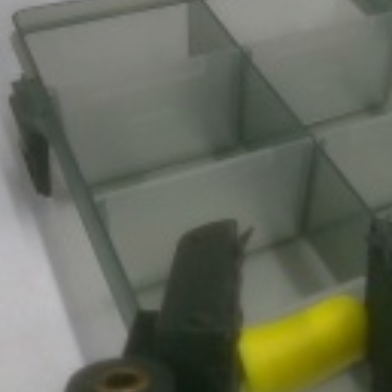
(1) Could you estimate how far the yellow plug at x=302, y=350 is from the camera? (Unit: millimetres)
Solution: 87 millimetres.
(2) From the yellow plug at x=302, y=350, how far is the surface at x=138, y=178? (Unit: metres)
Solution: 0.155 metres.
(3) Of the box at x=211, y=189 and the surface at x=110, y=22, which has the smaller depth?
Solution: The box at x=211, y=189.
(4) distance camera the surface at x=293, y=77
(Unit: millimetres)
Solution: 233 millimetres.
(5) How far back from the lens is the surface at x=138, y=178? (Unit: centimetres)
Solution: 23.5 centimetres.
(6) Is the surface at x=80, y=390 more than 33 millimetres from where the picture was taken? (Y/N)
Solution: Y.
